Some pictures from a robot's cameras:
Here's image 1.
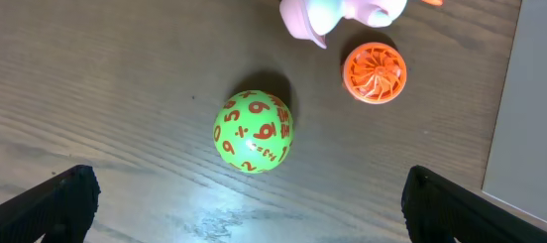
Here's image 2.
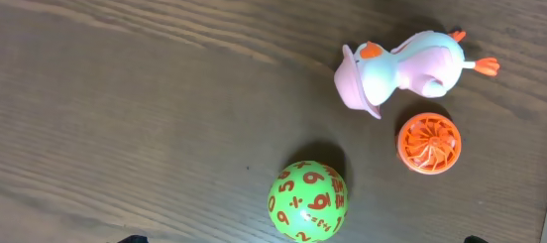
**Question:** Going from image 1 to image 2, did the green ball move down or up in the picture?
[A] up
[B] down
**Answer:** B

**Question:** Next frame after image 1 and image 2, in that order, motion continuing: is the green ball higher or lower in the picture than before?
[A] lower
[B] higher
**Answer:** A

